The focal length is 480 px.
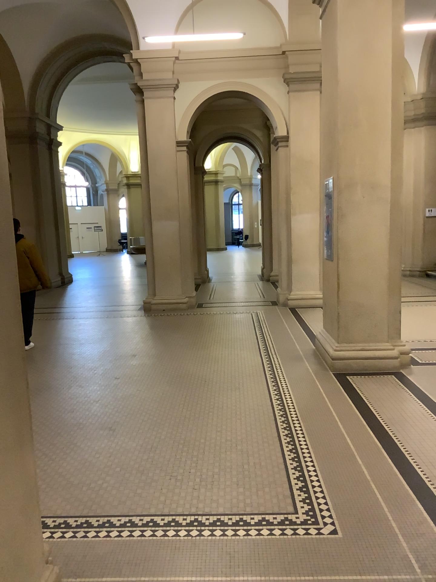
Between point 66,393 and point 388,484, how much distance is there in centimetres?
306

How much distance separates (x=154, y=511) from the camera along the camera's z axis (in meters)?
2.74

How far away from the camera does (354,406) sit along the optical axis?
4.13 meters

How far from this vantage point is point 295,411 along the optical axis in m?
4.09

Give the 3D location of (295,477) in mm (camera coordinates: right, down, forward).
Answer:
(495, 1219, 3055)

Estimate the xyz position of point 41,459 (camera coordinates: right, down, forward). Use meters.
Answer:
(-1.24, 1.23, 3.40)

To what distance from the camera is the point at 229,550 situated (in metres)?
2.41

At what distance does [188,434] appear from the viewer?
375cm

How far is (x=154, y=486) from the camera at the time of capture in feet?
9.86

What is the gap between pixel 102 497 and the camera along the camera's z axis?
2.89 m

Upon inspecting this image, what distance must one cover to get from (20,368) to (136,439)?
206 centimetres

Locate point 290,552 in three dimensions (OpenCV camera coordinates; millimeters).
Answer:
(363, 1319, 2381)

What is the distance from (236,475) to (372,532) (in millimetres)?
916

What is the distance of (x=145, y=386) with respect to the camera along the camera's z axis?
4844 mm

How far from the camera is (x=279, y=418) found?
3.97 metres

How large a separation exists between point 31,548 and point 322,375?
357 centimetres
